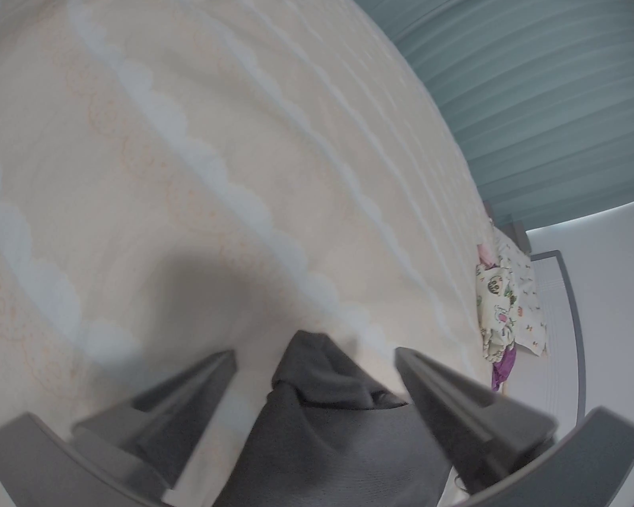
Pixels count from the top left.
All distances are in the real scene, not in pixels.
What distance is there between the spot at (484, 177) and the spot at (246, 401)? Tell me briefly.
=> My estimate is 1757 mm.
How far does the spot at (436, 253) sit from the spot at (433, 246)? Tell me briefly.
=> Around 10 mm.
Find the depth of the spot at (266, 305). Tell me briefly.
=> Roughly 84 mm.
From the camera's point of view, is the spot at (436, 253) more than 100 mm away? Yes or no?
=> yes
